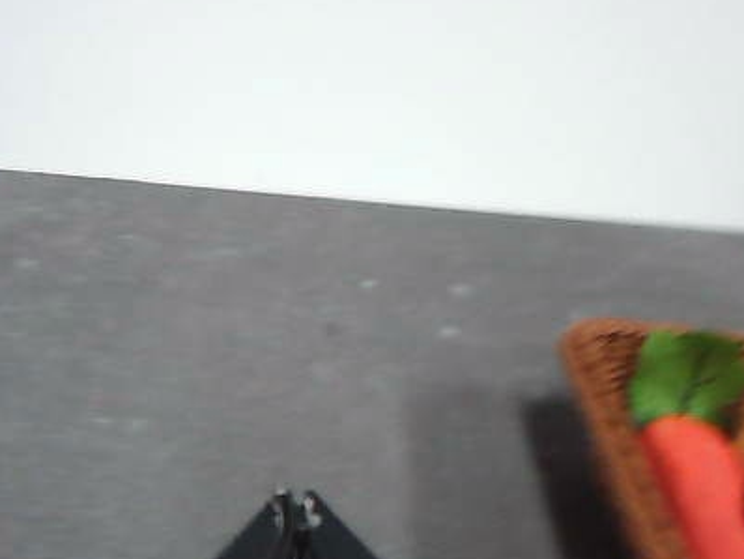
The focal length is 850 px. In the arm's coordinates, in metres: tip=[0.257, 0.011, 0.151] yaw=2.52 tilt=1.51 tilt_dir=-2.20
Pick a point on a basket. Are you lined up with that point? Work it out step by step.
Basket: at (619, 460)
Where the gripper would land if lowered vertically: below the picture
Gap right in the picture ~ 0.124 m
Gap up in the picture ~ 0.150 m
Picture right, in the arm's axes = (cos(yaw), sin(yaw)) = (cos(2.52), sin(2.52)) = (-0.813, 0.582)
Picture up, in the arm's axes = (-sin(yaw), cos(yaw)) = (-0.582, -0.813)
Move = gap right * picture right + gap up * picture up = 0.124 * (-0.813, 0.582) + 0.150 * (-0.582, -0.813) = (-0.188, -0.050) m
Goal = tip + move = (0.257, 0.011) + (-0.188, -0.050) = (0.069, -0.039) m
Length of the move = sqrt((-0.188)**2 + (-0.050)**2) = 0.195 m
Lined up (within 0.02 m)? 0.195 >= 0.02, so no
